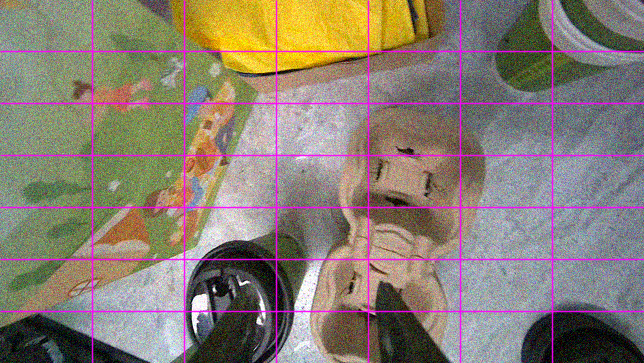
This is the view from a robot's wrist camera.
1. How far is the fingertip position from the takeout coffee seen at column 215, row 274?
Approx. 11 cm.
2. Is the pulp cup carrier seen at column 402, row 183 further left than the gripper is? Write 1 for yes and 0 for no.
0
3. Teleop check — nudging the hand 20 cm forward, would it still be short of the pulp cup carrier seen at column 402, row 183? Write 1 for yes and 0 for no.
0
